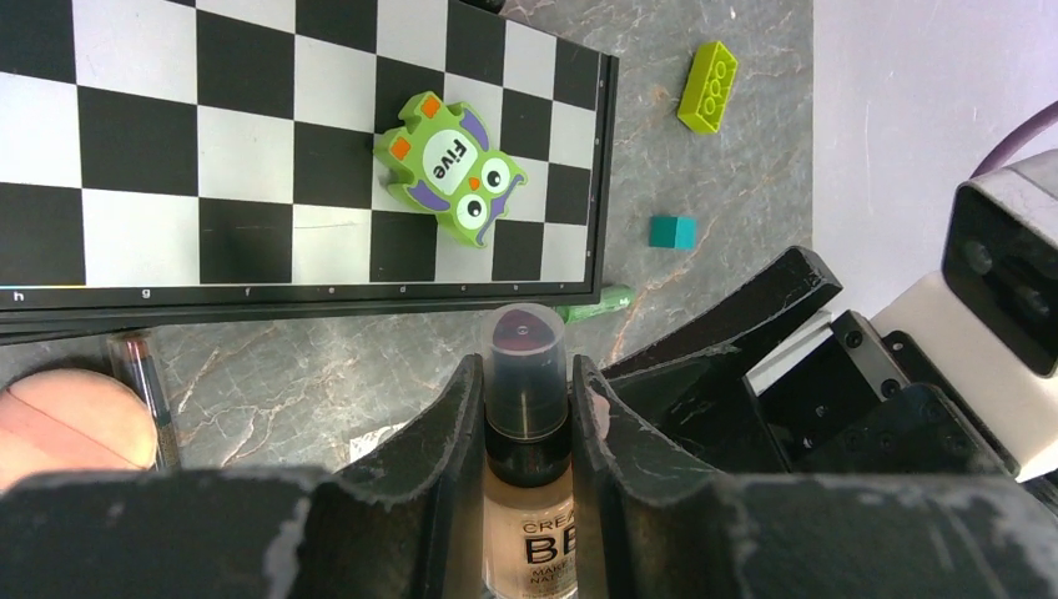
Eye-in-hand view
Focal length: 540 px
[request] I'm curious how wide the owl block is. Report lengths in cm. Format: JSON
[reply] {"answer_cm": 6.7}
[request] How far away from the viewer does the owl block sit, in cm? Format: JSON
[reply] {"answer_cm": 26.1}
